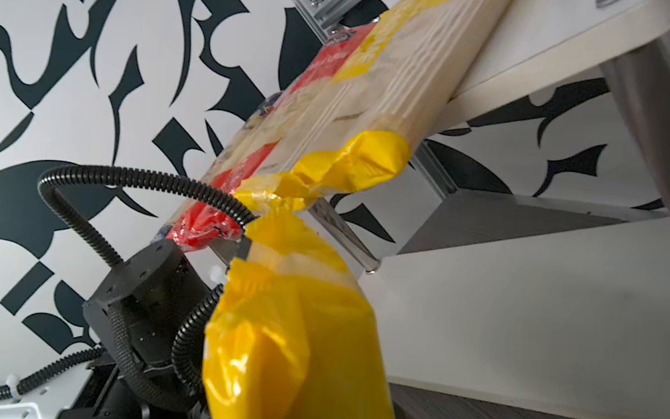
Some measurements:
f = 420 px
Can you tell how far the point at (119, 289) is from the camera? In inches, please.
The camera is 9 in from the point at (119, 289).
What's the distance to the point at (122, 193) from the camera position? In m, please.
Maybe 0.68 m.
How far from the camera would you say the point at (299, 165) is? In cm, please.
That's 24 cm.
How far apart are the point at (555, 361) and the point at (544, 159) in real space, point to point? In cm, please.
approx 33 cm
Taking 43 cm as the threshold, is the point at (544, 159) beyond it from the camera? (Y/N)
Y
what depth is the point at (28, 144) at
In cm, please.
Roughly 62 cm.
